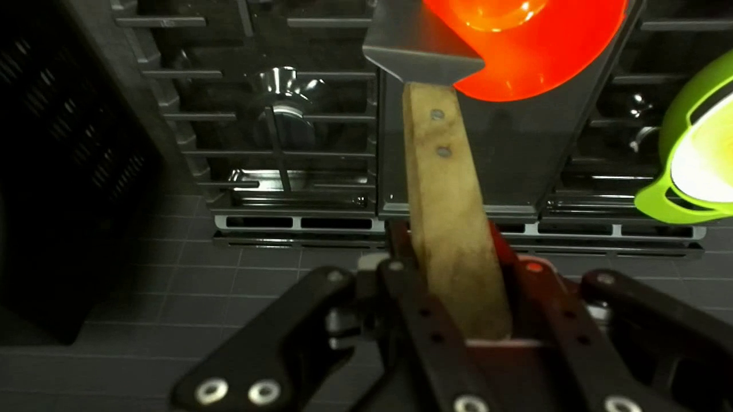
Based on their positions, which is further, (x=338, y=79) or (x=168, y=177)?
(x=168, y=177)

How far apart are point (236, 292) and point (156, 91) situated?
31.6 cm

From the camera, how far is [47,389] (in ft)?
1.846

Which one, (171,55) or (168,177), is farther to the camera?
(168,177)

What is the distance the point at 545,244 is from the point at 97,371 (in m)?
0.676

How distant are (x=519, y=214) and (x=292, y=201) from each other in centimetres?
33.2

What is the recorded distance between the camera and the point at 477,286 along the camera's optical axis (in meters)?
0.137

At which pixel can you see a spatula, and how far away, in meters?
[444, 177], 0.170 meters

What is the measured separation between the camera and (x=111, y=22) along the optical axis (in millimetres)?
396

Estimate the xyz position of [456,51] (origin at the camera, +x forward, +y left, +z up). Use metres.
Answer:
(0.219, -0.047, 0.081)

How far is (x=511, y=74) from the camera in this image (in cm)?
35.7

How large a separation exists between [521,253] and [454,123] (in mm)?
533

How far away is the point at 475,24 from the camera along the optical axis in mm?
372

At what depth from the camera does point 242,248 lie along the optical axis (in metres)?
0.681

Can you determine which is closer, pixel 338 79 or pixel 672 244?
pixel 338 79

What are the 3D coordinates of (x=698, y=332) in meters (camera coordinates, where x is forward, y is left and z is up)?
(0.098, -0.077, -0.029)

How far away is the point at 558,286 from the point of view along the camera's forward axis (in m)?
0.116

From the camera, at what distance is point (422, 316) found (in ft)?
0.314
